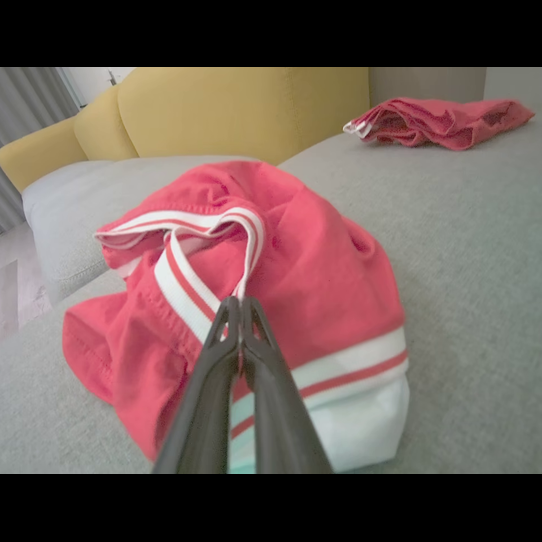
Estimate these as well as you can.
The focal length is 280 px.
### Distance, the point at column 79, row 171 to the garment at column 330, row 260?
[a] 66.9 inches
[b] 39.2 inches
a

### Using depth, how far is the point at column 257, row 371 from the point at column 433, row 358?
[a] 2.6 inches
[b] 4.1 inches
b

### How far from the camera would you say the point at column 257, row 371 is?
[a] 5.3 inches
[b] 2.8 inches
b

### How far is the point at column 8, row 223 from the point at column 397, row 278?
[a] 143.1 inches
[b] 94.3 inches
a

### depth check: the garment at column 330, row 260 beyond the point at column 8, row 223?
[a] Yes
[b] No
b

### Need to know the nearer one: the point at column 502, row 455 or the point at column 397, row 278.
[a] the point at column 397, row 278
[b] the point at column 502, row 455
b

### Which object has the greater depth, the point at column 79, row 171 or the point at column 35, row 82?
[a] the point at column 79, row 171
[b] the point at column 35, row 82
b

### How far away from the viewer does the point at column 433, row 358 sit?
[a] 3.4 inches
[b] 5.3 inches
b

